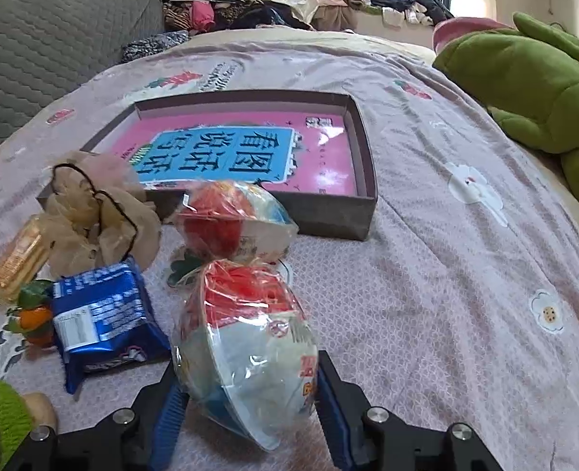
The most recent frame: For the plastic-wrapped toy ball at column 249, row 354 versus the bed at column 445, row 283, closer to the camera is the plastic-wrapped toy ball.
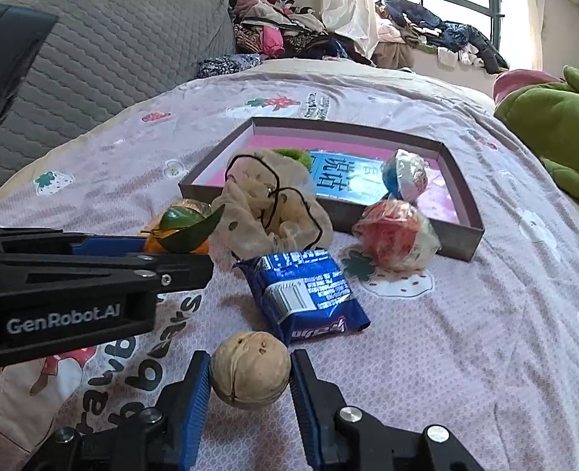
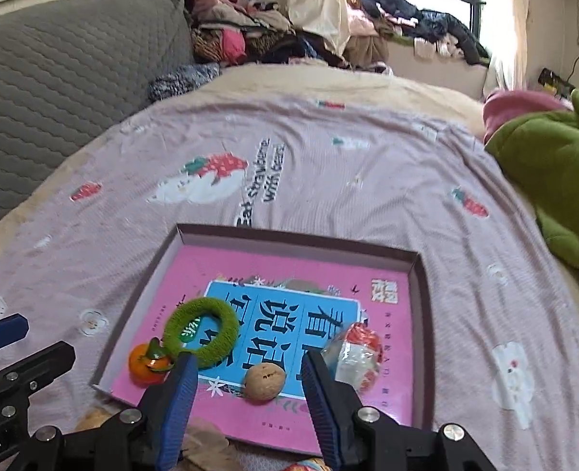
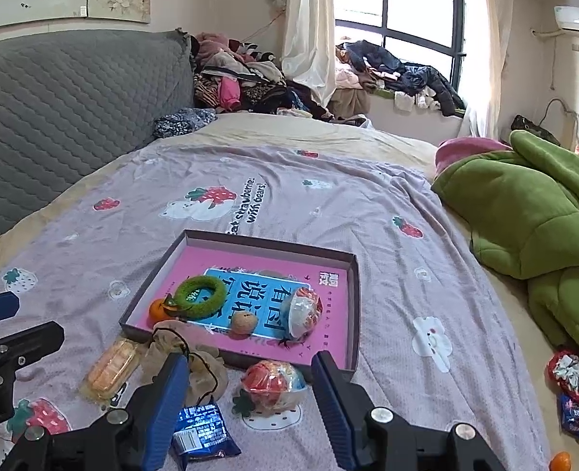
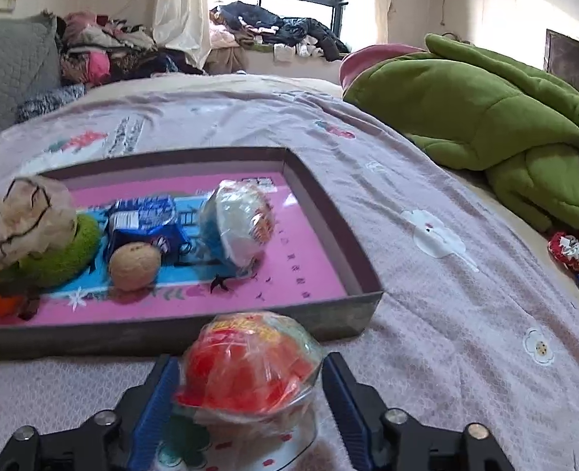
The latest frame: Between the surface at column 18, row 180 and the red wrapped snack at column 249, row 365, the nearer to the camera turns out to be the red wrapped snack at column 249, row 365.
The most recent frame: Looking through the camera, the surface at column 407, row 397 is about 13.1 centimeters away.
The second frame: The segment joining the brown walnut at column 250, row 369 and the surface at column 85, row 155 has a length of 54.2 centimeters.
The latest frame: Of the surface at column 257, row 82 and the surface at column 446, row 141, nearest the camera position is the surface at column 446, row 141.
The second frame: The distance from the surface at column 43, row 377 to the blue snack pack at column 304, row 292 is 19.4 centimeters.
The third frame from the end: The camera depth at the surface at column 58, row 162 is 64.3 centimeters.
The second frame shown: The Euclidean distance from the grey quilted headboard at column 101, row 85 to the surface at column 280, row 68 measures 77.3 centimeters.
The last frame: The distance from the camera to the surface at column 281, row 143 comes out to 41.7 centimeters.
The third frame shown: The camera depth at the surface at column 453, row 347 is 26.0 centimeters.
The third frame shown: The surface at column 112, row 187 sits 47.7 centimeters from the camera.
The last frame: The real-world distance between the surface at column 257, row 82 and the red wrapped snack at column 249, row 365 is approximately 123.5 centimeters.
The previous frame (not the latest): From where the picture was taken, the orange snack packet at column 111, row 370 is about 26.6 centimeters away.
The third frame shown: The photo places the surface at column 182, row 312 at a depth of 27.2 centimeters.
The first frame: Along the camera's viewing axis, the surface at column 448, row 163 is 29.0 centimeters out.
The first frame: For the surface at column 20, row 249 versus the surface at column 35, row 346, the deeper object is the surface at column 20, row 249.
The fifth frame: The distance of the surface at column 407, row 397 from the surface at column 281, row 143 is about 36.6 centimeters.
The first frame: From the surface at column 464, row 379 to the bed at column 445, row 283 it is 6.5 centimeters.
